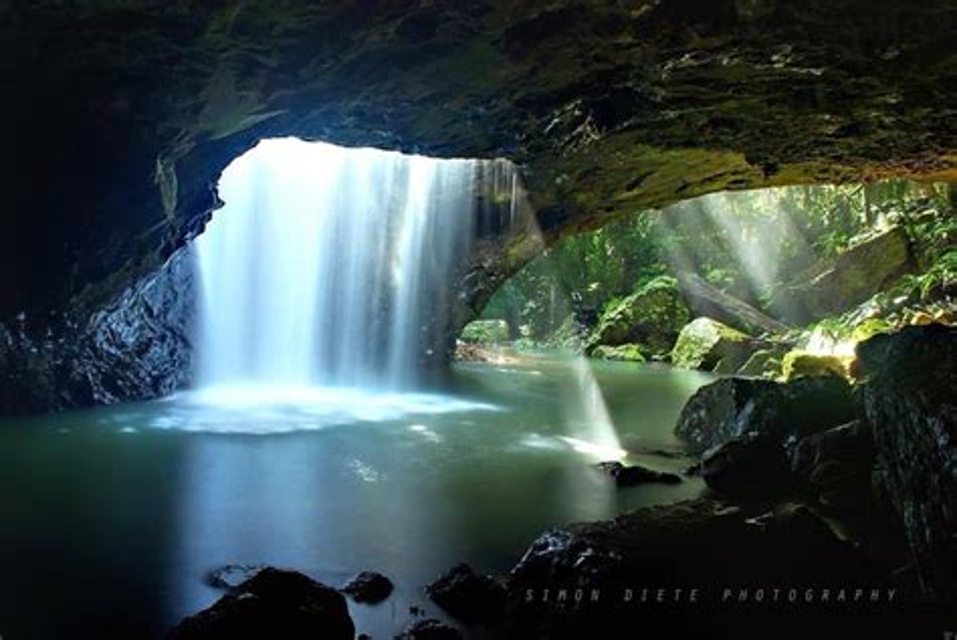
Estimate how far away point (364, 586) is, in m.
4.598
